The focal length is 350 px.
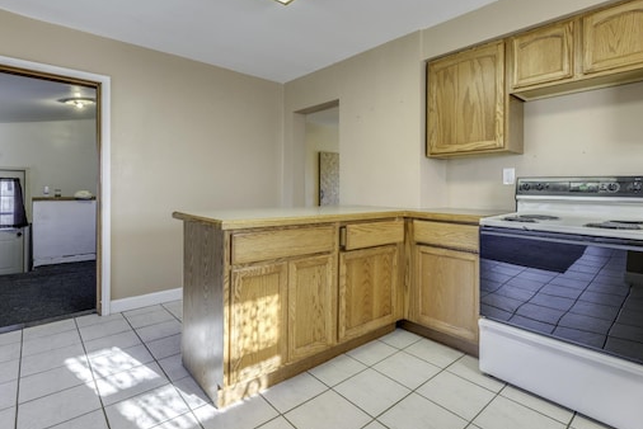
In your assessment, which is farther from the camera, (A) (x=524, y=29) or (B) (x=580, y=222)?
(A) (x=524, y=29)

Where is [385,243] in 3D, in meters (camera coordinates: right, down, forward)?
(0.46, 0.20, 2.46)

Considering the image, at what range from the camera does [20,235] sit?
5.49 metres

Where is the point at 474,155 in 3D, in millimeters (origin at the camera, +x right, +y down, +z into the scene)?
(1212, -468, 2685)

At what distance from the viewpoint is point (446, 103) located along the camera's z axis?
2665mm

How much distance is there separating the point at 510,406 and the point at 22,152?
7.24 metres

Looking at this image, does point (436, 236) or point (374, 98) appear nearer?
point (436, 236)

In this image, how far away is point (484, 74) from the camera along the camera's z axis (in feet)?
7.95

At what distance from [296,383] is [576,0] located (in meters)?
2.74

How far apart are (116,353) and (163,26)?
241 cm

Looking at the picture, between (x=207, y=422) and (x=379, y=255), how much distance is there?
54.0 inches

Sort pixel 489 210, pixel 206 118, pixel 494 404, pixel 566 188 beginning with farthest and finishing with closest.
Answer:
pixel 206 118 → pixel 489 210 → pixel 566 188 → pixel 494 404

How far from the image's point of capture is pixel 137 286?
3257 millimetres

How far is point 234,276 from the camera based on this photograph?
69.1 inches

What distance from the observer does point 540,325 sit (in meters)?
1.79

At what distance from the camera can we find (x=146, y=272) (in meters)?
3.30

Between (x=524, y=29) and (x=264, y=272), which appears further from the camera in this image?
(x=524, y=29)

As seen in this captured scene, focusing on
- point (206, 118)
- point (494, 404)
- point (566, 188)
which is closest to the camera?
point (494, 404)

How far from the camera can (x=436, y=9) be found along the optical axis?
7.89 feet

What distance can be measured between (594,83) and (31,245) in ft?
23.4

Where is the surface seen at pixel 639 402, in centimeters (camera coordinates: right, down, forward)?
(139, 82, 149)

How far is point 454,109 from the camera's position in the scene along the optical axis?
2.62m

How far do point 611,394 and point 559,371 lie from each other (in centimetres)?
21
